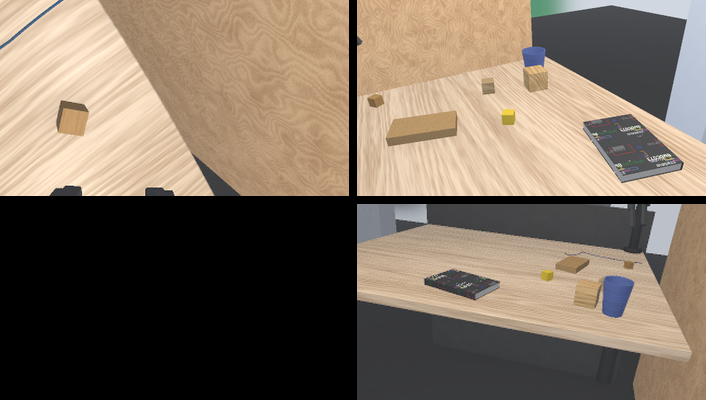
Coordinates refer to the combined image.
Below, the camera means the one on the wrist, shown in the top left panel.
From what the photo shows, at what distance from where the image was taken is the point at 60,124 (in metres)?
0.23

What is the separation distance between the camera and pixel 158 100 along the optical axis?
312mm

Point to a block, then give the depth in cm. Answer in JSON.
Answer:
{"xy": [72, 118], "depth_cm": 23.3}

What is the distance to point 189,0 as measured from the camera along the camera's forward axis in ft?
1.10

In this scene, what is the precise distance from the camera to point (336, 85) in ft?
0.69

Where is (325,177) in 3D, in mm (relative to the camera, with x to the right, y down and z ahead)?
(227, 107, 305)

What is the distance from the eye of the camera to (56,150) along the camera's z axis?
0.855ft

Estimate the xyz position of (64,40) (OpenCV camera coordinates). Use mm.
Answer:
(-111, -62, 233)

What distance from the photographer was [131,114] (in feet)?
0.98

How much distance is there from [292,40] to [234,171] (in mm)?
516

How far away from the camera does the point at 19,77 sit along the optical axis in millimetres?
218

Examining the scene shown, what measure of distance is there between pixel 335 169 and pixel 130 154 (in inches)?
11.03

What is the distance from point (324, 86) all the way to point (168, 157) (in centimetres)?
22.9

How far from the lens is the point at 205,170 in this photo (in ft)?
5.31
